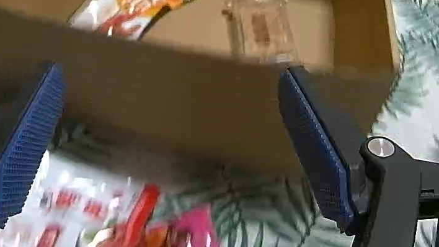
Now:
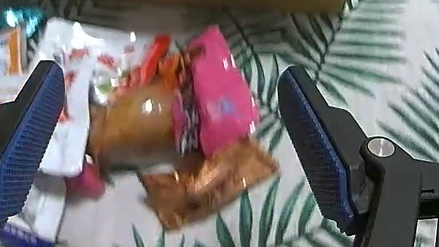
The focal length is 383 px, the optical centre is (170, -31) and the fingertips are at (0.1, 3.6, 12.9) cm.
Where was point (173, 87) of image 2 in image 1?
out of view
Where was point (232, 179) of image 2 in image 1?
out of view
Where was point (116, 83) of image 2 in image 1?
[101, 235]
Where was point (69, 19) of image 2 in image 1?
[58, 147]
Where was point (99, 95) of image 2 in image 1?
[85, 246]
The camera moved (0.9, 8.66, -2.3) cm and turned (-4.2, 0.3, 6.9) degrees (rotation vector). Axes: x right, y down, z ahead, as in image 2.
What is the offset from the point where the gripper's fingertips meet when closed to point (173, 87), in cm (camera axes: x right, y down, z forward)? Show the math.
Same point in image 1: out of view, so can't triangulate
Depth by eye ≈ 20.2 cm
Right of the camera ≈ 0.2 cm
Down from the camera ≈ 6.5 cm
From the fingertips = (right, down, depth) - fingertips = (0.2, 6.5, 20.2) - (0.1, 3.6, 12.9) = (0.1, 2.9, 7.3) cm
Between the fingers? no
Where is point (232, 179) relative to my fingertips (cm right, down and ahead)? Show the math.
Same point in image 1: out of view, so can't triangulate
Depth by eye ≈ 16.8 cm
Right of the camera ≈ 3.1 cm
Down from the camera ≈ 10.5 cm
From the fingertips = (right, down, depth) - fingertips = (3.1, 10.5, 16.8) - (0.1, 3.6, 12.9) = (3.0, 6.9, 3.9) cm
Between the fingers? no
